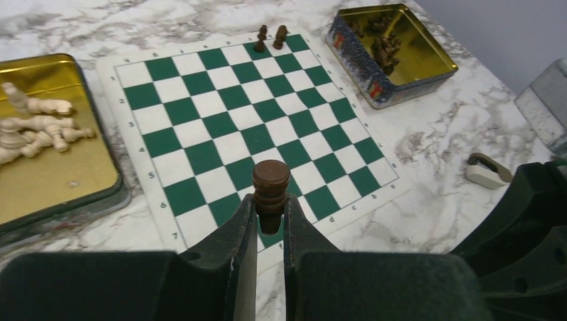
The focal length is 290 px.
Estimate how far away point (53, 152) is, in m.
0.31
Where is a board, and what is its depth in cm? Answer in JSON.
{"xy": [221, 106], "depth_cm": 39.2}
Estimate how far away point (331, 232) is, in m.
0.35
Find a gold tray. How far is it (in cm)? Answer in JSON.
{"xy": [55, 180], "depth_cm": 29.5}
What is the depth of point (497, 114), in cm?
55.8
